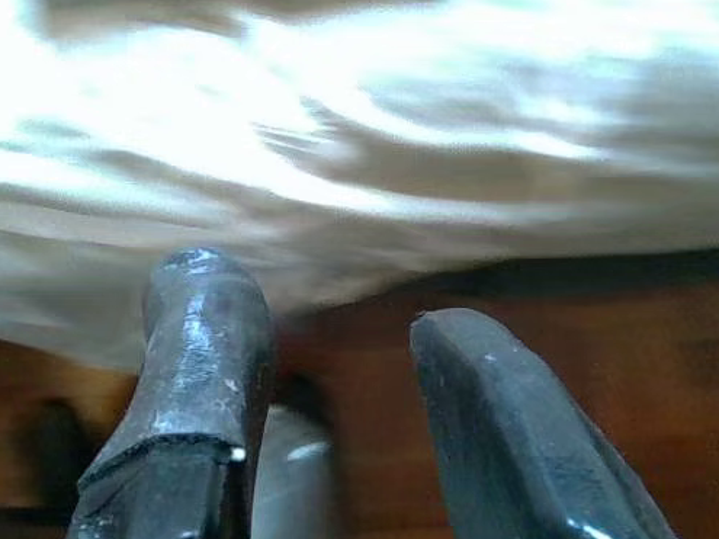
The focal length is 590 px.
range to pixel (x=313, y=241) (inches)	9.4
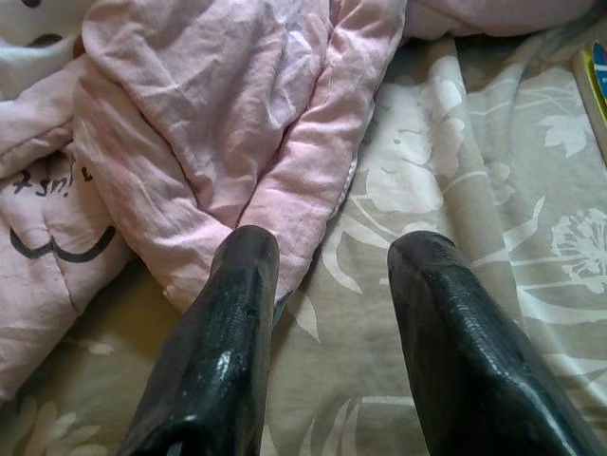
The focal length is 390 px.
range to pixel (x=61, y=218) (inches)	7.7
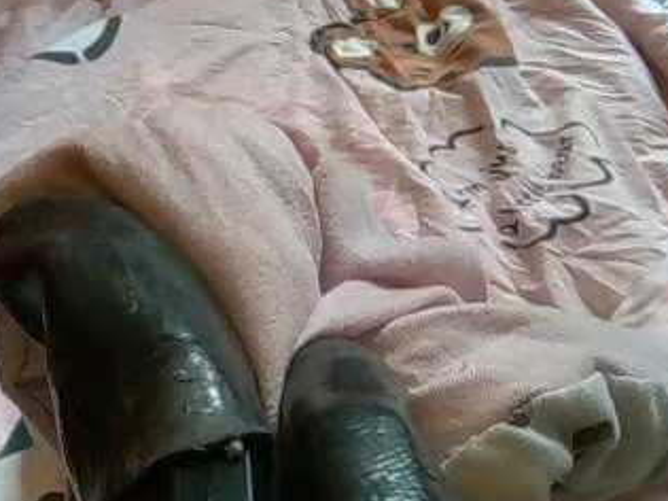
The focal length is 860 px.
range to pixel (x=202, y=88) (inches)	25.7
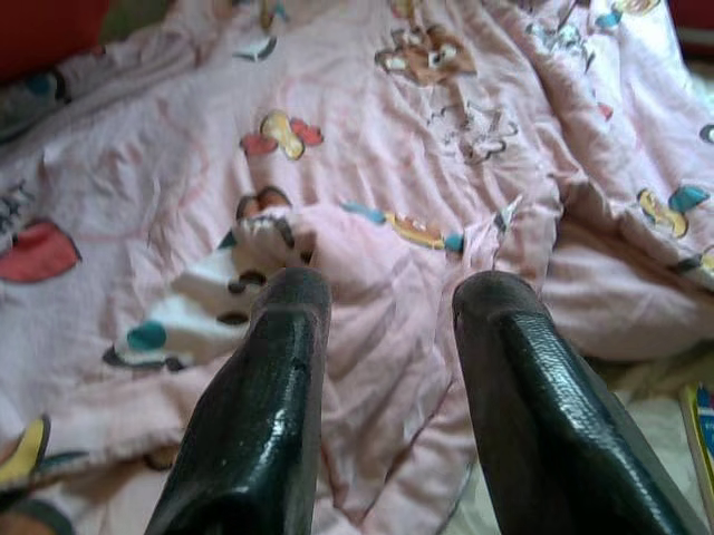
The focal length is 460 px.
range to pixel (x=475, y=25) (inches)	33.4
